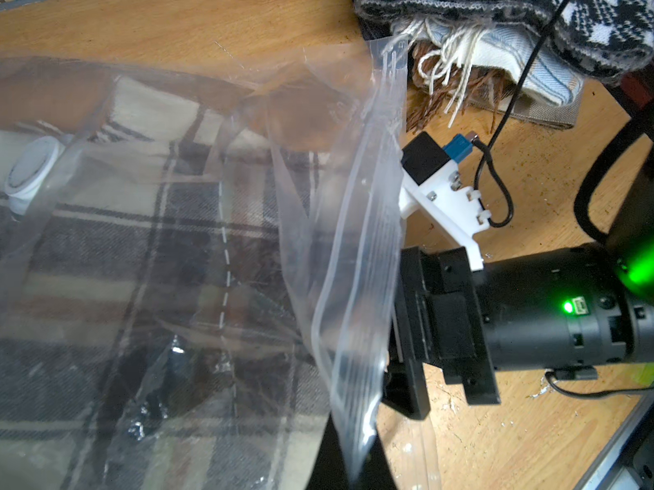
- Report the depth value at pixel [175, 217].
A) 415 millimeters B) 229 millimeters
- B
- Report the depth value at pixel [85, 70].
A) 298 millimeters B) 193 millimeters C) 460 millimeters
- A
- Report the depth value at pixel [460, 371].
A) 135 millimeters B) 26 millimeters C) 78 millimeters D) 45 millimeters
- A
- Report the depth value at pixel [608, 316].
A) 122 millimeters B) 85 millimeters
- A
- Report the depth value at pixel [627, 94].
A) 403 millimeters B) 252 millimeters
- A
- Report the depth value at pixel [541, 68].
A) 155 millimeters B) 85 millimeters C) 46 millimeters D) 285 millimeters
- D
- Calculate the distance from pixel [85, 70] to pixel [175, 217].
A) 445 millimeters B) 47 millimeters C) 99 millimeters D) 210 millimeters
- D
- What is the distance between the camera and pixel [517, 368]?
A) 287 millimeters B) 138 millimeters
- B
